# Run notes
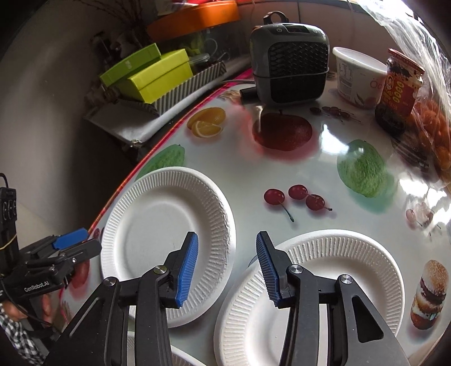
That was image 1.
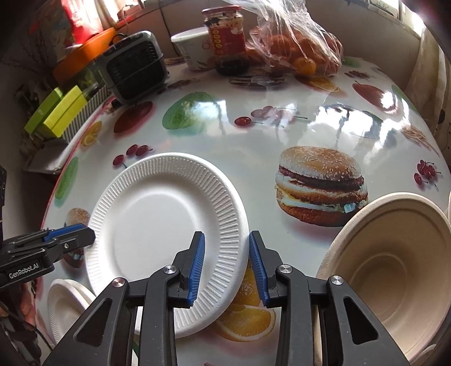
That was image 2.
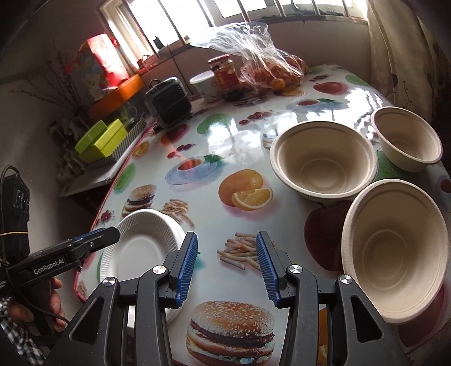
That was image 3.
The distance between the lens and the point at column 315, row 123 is 0.20 metres.
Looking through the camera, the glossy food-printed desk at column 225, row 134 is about 0.34 metres away.
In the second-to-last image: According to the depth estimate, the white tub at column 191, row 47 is 0.24 metres from the camera.
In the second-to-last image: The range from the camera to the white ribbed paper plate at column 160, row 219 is 0.15 metres.
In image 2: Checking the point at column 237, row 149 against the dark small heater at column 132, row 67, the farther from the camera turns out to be the dark small heater at column 132, row 67.
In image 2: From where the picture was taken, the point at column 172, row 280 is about 0.07 metres away.
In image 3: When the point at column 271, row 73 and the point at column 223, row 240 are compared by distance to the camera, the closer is the point at column 223, row 240.
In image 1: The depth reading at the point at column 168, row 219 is 0.18 metres.
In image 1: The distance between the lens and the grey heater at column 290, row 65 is 0.17 metres.
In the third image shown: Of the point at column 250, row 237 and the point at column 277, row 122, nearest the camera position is the point at column 250, row 237.
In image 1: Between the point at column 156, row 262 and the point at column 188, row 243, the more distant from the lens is the point at column 156, row 262.
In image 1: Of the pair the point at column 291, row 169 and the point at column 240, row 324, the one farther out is the point at column 291, row 169.
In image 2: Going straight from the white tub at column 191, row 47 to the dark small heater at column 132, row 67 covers 0.12 metres.
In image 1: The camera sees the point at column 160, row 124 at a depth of 0.33 metres.
